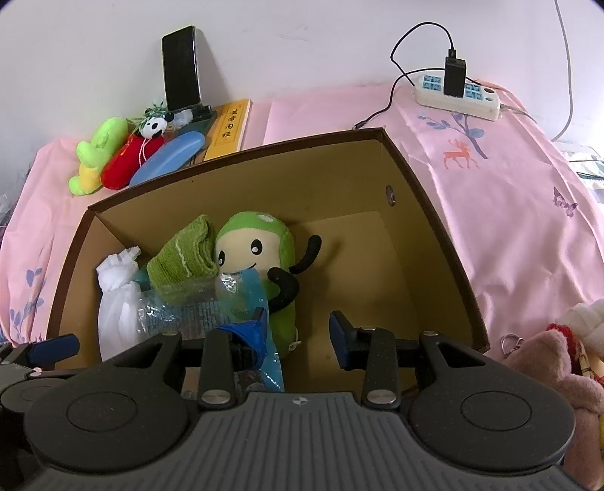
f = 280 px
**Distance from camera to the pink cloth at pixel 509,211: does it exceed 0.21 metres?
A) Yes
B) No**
A

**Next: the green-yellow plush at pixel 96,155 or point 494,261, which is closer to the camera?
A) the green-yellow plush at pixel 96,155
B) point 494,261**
B

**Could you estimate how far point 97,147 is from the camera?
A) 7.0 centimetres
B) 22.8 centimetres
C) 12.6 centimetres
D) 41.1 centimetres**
D

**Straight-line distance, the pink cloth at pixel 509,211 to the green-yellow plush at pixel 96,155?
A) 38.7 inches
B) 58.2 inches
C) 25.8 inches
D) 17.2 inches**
C

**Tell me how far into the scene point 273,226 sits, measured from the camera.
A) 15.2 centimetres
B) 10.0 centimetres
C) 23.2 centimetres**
C

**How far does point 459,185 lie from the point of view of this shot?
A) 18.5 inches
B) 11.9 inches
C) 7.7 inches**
B

